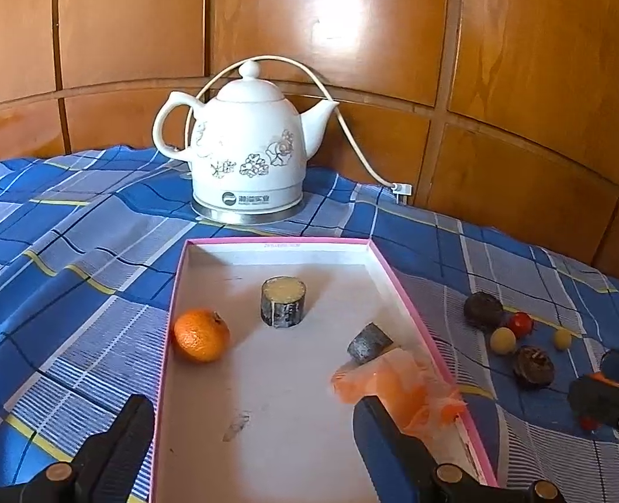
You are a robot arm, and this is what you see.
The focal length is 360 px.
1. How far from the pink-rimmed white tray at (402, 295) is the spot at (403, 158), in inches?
13.2in
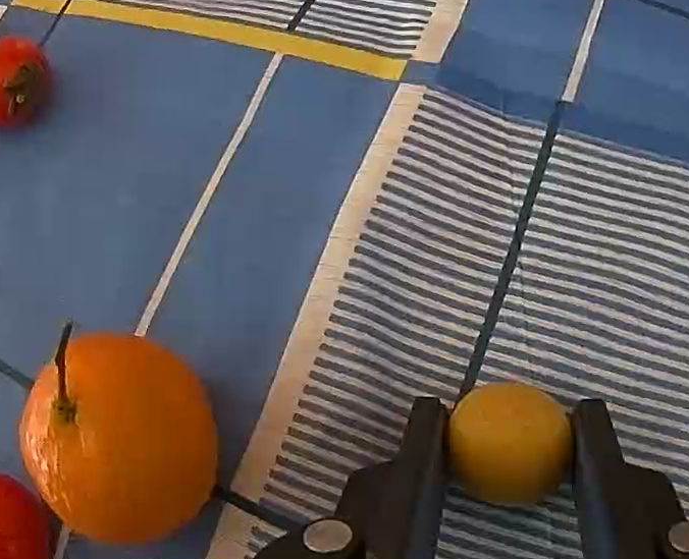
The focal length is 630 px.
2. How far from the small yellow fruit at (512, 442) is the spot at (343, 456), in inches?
1.4in
